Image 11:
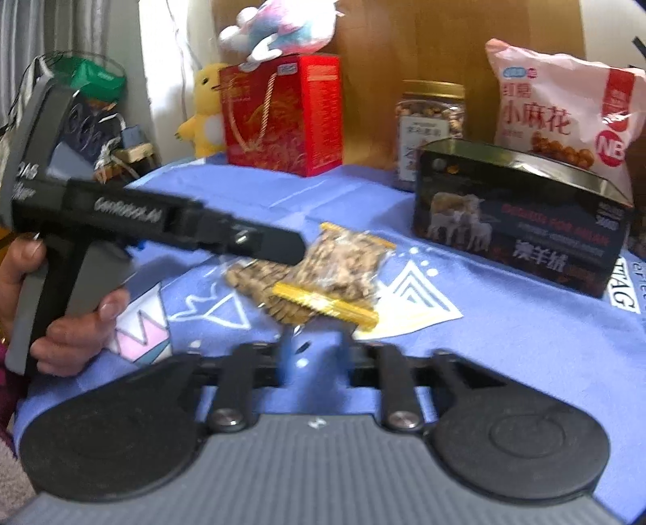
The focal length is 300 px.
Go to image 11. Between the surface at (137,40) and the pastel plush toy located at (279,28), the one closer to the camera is the pastel plush toy located at (279,28).
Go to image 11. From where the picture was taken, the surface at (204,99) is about 0.51 m away.
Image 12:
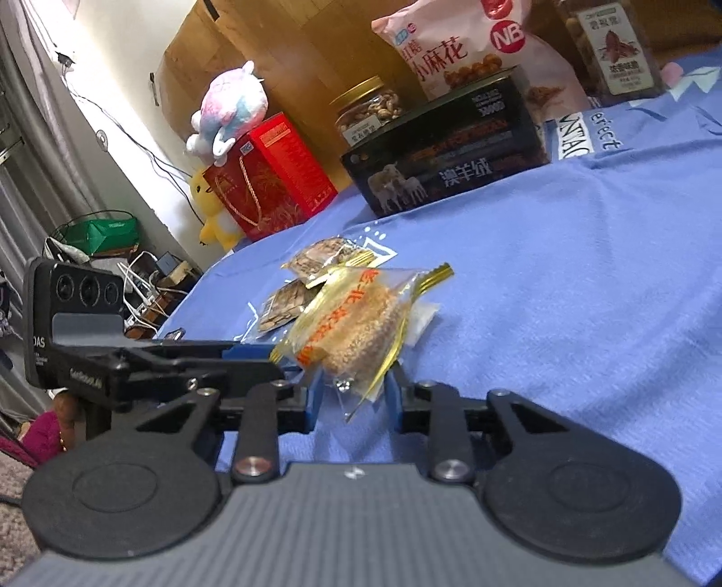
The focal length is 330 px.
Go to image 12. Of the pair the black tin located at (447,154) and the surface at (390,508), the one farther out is the black tin located at (447,154).
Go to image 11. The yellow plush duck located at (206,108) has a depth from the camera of 0.52 m.
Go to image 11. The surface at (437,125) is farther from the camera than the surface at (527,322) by 0.16 m.
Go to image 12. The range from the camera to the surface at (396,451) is 0.13 m.
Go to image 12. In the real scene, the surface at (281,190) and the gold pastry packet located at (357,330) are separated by 0.47 m, point to point.
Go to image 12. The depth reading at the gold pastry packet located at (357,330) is 0.15 m.
